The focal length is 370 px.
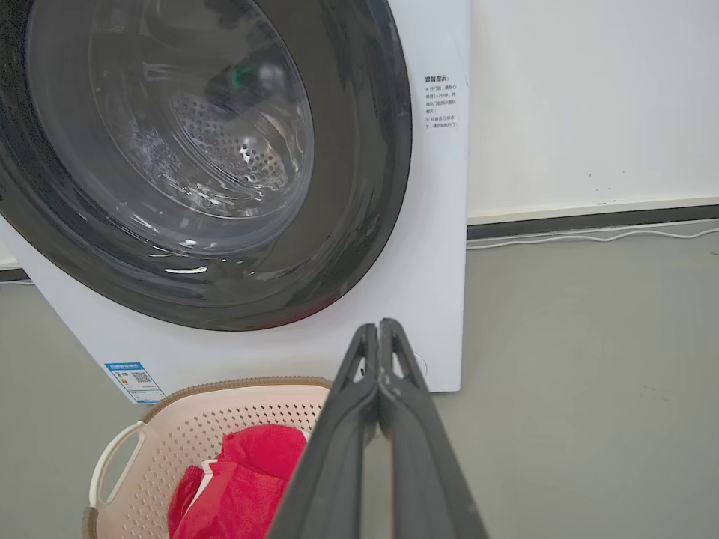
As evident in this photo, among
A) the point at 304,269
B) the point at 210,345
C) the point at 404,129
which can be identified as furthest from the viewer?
the point at 210,345

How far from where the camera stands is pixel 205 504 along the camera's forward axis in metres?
0.450

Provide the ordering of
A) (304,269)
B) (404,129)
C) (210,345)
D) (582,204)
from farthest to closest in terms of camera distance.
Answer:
(582,204) → (210,345) → (304,269) → (404,129)

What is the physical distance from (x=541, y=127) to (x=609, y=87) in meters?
0.165

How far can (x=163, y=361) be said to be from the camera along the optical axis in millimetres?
603

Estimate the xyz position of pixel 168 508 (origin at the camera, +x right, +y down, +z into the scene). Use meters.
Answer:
(-0.266, 0.334, 0.505)

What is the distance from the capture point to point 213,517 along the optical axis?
17.03 inches

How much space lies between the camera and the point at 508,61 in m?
0.800

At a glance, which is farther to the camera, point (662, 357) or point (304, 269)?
point (662, 357)

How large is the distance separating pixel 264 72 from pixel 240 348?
0.388 m

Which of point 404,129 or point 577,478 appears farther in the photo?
point 577,478

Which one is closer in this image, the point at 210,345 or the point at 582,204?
the point at 210,345

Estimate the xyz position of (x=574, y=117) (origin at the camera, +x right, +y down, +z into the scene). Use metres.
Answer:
(0.525, -0.372, 0.855)

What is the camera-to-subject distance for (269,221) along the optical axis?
16.98 inches

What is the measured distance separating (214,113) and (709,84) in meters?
1.067

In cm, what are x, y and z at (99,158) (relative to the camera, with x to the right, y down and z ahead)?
(-30.4, -13.0, 42.9)

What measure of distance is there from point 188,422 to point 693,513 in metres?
0.681

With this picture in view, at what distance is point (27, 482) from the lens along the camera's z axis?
2.026ft

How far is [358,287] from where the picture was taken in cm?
47.5

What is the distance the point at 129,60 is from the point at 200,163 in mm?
122

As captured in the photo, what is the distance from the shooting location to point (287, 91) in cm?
37.3

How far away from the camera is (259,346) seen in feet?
1.833

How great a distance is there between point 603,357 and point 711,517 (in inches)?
10.42
